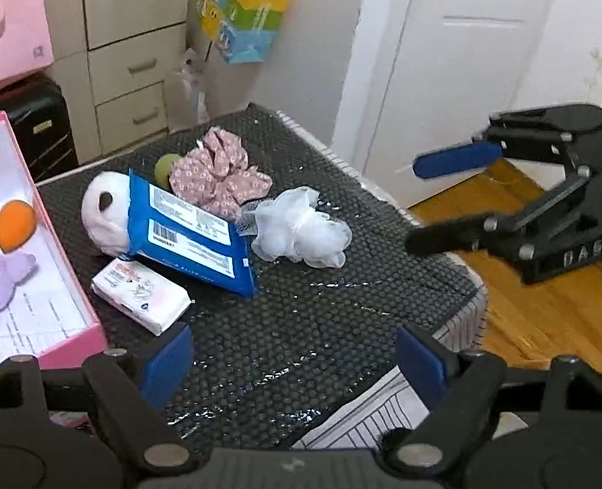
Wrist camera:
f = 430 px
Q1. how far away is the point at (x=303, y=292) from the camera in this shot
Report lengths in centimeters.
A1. 39.1 centimeters

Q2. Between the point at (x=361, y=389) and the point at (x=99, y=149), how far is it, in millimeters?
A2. 1214 millimeters

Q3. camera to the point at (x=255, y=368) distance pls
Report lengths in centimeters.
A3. 33.3 centimeters

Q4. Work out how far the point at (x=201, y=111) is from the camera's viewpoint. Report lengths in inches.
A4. 49.3 inches

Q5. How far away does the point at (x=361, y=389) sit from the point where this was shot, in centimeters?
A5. 33.2 centimeters

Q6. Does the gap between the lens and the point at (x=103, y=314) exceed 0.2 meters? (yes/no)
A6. Yes

